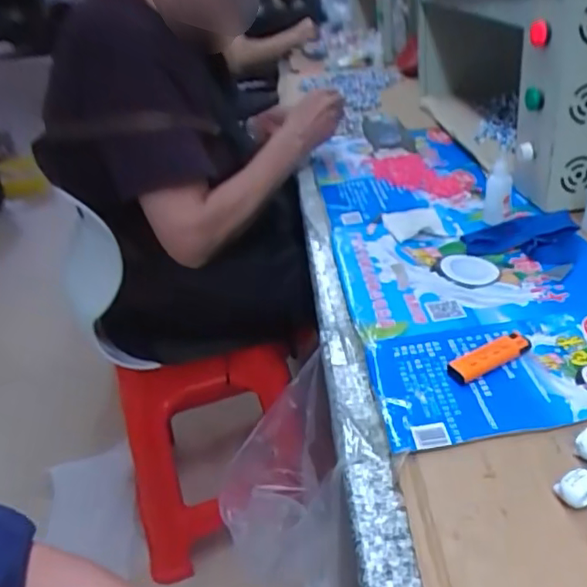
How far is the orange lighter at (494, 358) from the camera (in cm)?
52.2
